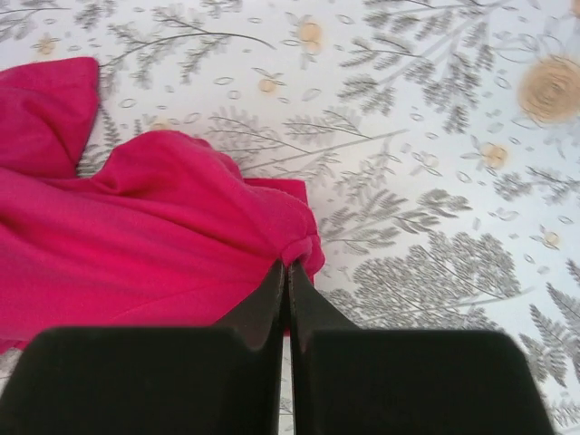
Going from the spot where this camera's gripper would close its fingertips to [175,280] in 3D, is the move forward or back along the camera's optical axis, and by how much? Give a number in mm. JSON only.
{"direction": "forward", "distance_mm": 43}

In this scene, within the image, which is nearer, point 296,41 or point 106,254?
point 106,254

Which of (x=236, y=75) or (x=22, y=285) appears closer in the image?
(x=22, y=285)

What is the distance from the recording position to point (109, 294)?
0.645 feet

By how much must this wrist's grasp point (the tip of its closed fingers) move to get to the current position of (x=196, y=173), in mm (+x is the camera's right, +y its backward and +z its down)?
(-49, -42, -45)

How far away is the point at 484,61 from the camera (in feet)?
0.724

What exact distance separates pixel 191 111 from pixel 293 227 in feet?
0.393

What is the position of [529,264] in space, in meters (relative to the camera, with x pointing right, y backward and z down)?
(0.157, -0.231, 0.028)

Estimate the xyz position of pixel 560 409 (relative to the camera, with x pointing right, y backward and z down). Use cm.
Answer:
(18.4, -24.0, 12.7)

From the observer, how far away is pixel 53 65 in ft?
0.755

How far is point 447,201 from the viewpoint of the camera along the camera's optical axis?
0.231 m

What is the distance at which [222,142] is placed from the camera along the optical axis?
9.27 inches

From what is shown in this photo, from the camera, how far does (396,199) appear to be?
0.762ft

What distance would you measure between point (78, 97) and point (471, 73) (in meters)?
0.253

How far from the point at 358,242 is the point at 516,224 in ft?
0.337

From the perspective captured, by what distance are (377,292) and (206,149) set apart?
5.63 inches

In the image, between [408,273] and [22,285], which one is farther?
[408,273]

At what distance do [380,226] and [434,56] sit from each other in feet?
0.368

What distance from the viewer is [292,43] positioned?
0.227m

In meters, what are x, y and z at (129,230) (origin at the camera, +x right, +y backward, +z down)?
(-0.087, -0.192, 0.005)

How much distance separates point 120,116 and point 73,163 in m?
0.046

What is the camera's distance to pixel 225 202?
189 mm

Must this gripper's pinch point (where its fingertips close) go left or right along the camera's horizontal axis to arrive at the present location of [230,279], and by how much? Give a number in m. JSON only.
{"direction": "left", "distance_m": 0.030}

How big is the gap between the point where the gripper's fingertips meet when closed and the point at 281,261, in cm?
0.3

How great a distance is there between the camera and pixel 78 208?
0.644 ft
